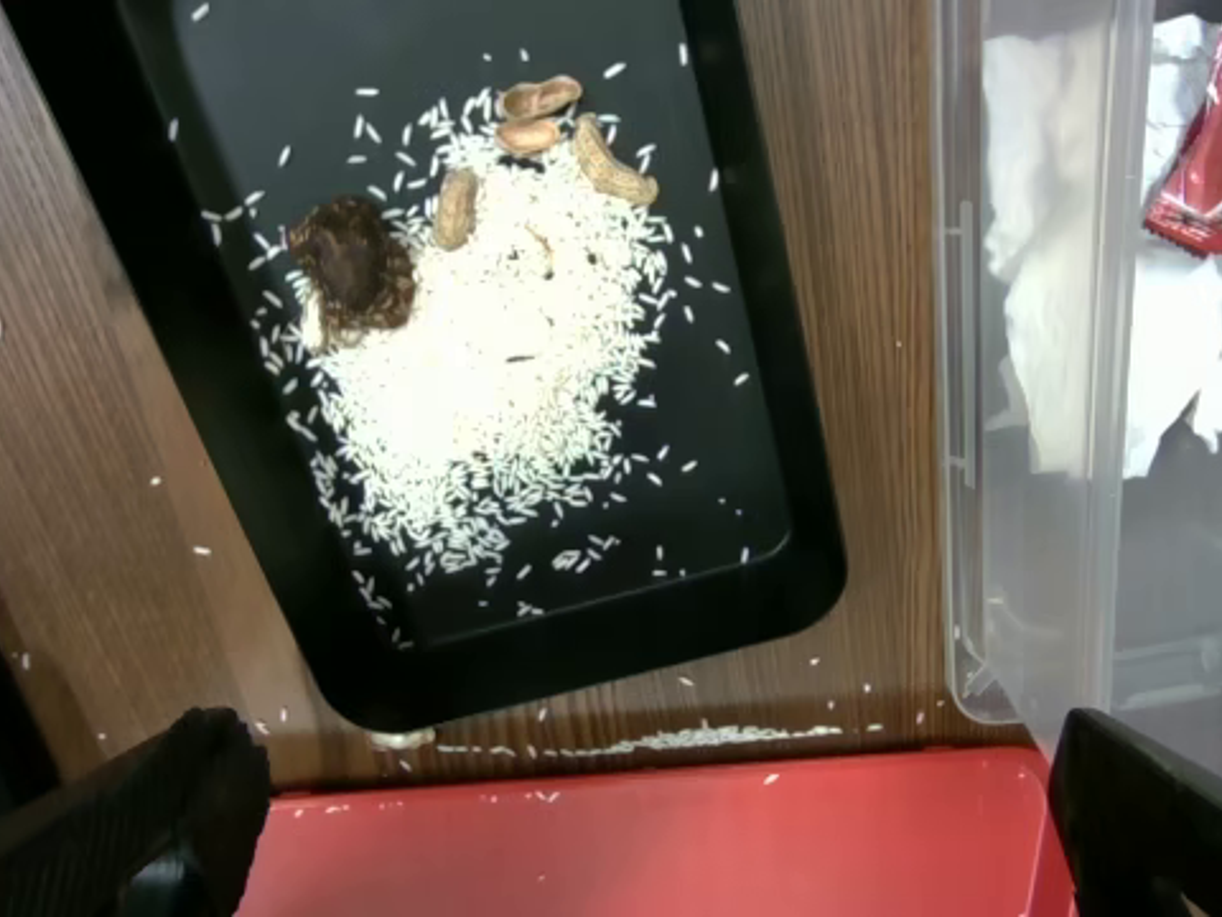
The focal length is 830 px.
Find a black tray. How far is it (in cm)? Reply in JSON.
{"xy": [253, 75], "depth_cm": 25.7}
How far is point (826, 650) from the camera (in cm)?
33.9
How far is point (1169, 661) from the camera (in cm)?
34.9
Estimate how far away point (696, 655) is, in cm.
31.4
